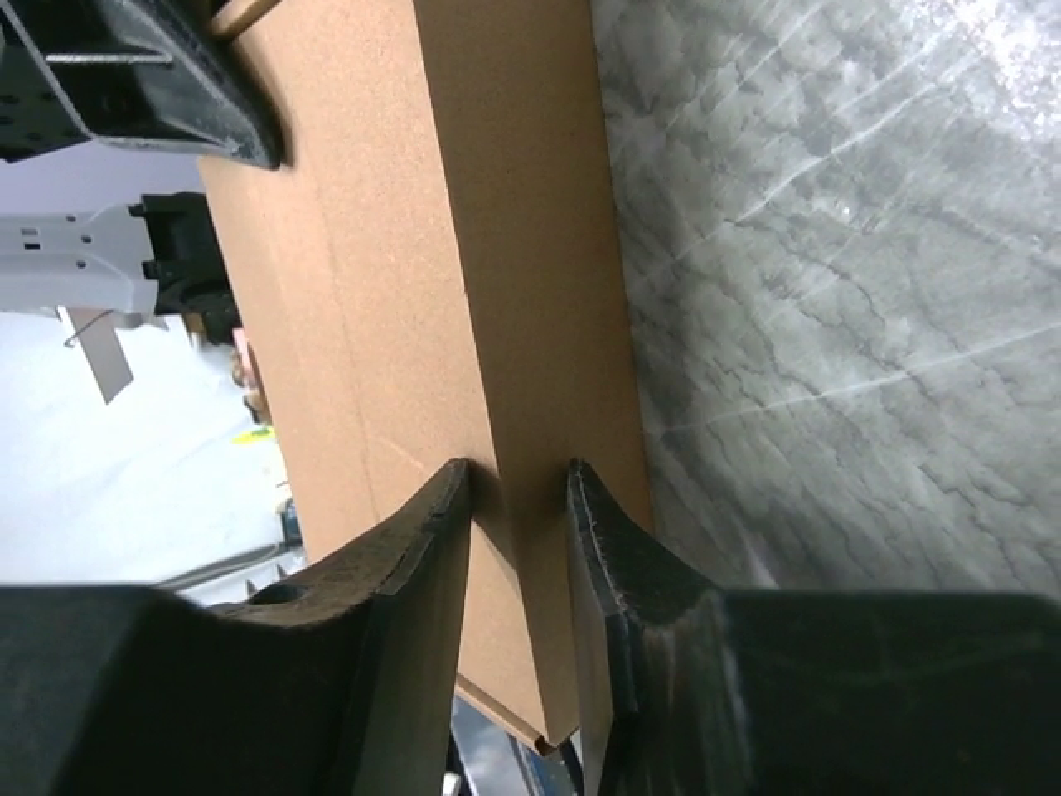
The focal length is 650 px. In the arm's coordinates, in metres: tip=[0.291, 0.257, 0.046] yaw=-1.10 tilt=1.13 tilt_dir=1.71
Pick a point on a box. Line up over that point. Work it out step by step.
Box: at (425, 272)
Spot straight below the gripper: (624, 442)
Offset right in the image ≈ -0.014 m
Offset up in the image ≈ 0.047 m
Image right, in the arm's axes = (cos(yaw), sin(yaw)) = (cos(-1.10), sin(-1.10)) = (0.454, -0.891)
Image up, in the arm's axes = (-sin(yaw), cos(yaw)) = (0.891, 0.454)
Move = offset right × image right + offset up × image up = -0.014 × (0.454, -0.891) + 0.047 × (0.891, 0.454) = (0.036, 0.034) m
Goal = tip + move = (0.291, 0.257) + (0.036, 0.034) = (0.327, 0.291) m
Distance to move = √(0.036² + 0.034²) = 0.050 m
Already lined up (within 0.02 m)? 0.050 ≥ 0.02, so no
